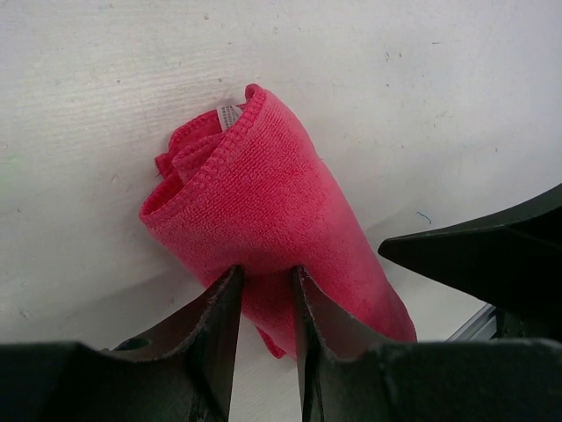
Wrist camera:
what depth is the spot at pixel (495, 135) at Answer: 14 inches.
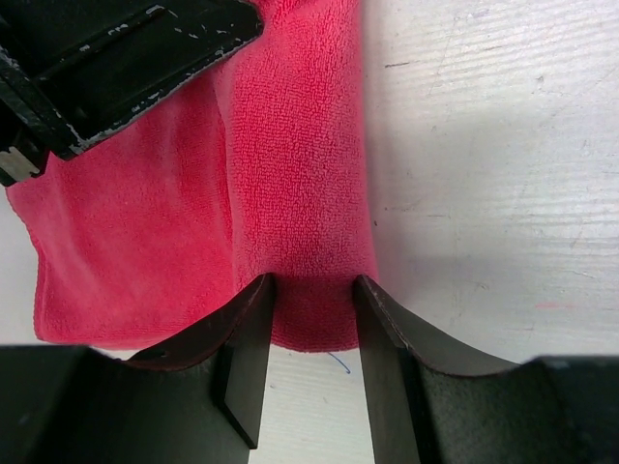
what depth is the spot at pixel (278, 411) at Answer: 9 inches.
